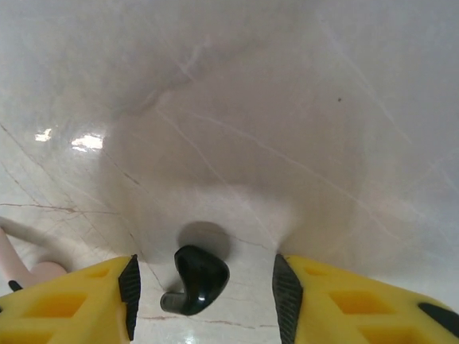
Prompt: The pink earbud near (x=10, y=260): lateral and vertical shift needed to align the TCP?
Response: 60 mm left and 1 mm up

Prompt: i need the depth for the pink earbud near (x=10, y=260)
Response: 95 mm

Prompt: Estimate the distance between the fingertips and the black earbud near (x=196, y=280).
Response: 5 mm

